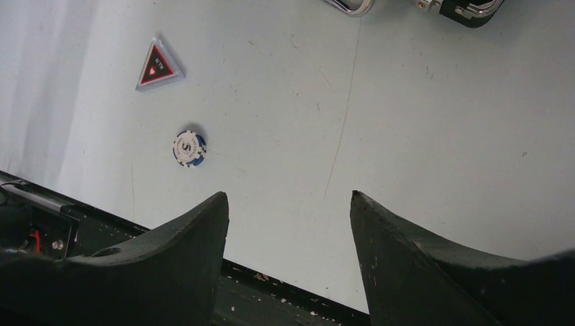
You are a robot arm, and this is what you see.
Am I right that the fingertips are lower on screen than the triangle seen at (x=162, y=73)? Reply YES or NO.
YES

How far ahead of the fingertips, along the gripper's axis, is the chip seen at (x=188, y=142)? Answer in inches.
~6.0 inches

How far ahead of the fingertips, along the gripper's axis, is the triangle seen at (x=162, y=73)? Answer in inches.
~9.1 inches

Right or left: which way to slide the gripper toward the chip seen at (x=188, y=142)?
left

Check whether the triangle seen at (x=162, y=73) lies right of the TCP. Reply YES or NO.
NO

